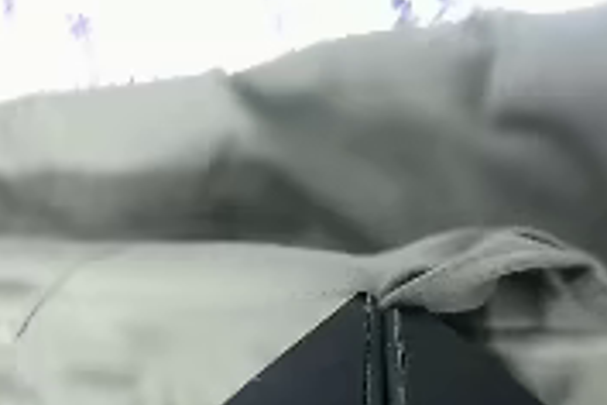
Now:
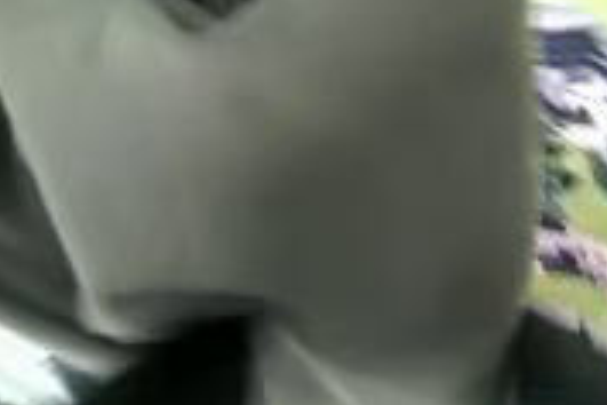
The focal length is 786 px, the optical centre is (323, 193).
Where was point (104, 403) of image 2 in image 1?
on the gripper
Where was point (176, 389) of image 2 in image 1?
on the gripper
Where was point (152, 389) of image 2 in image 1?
on the gripper
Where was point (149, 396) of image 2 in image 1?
on the gripper
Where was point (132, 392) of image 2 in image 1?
on the gripper
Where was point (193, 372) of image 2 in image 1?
on the gripper
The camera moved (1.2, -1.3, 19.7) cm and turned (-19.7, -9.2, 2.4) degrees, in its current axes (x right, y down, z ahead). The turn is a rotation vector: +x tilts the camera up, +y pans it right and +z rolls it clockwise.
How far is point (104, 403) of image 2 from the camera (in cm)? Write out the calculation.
In image 1: it moves with the camera, so can't triangulate
Depth by eye ≈ 10.9 cm
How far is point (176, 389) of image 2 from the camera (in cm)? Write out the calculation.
In image 1: it moves with the camera, so can't triangulate
Depth by eye ≈ 11.4 cm
